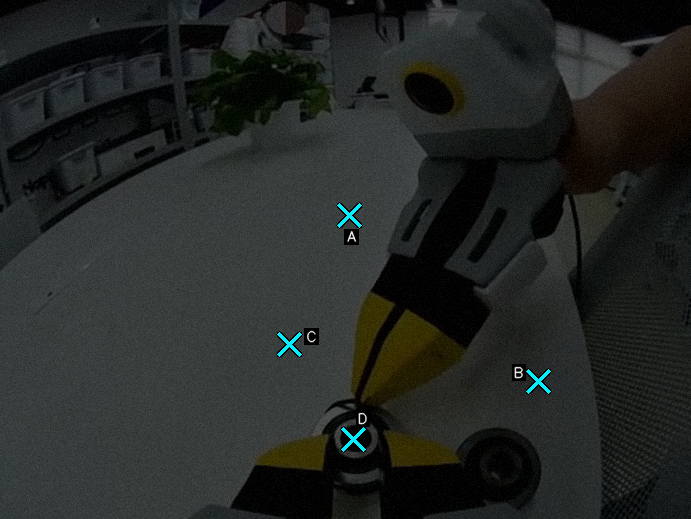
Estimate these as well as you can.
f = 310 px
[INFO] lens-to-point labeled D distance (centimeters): 11.1
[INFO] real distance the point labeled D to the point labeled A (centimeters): 27.6
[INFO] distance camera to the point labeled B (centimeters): 14.6
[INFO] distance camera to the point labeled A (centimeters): 35.7
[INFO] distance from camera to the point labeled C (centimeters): 19.3
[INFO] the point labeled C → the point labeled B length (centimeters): 15.8
